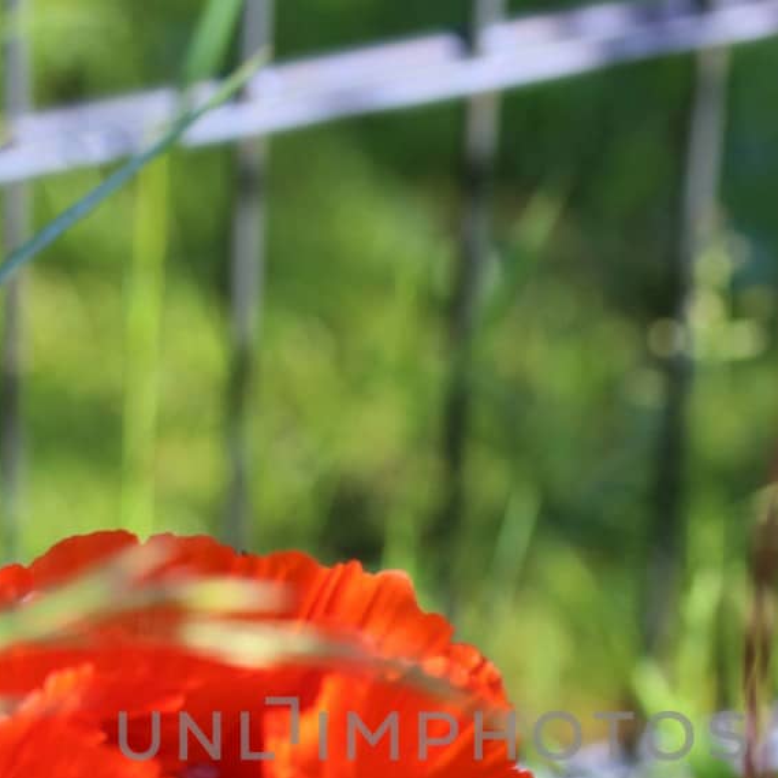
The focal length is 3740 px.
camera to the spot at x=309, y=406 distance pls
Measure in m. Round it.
I'd estimate 1.5 m.
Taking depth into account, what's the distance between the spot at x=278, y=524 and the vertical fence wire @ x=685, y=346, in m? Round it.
I'd say 0.3 m.
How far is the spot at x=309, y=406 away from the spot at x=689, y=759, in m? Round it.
I'd say 0.5 m.
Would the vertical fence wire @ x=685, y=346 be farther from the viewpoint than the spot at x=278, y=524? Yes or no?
No
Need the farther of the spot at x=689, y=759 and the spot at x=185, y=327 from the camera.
That's the spot at x=185, y=327.
